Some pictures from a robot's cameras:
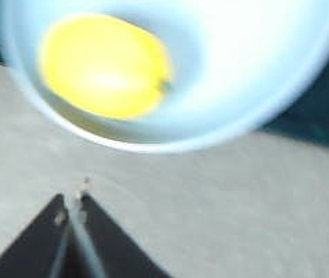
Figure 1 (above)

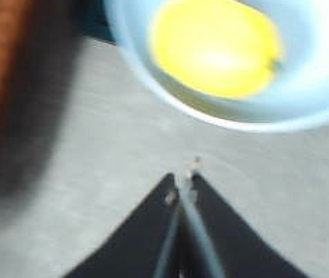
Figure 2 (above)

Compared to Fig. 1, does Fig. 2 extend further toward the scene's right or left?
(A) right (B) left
(B)
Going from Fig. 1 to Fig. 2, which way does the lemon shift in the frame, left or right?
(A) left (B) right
(B)
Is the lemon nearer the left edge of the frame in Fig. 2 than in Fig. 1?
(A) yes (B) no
(B)
